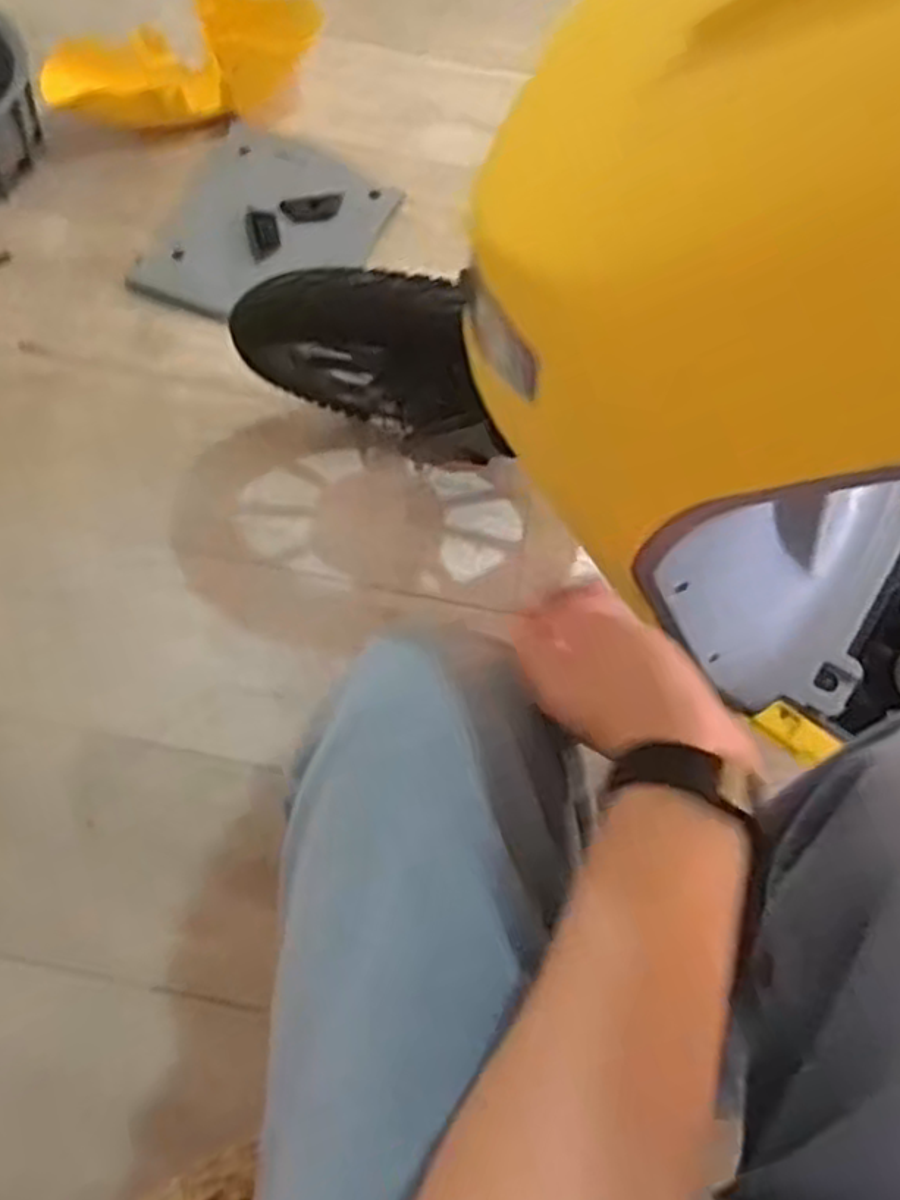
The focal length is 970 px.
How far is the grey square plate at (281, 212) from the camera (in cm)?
118.0
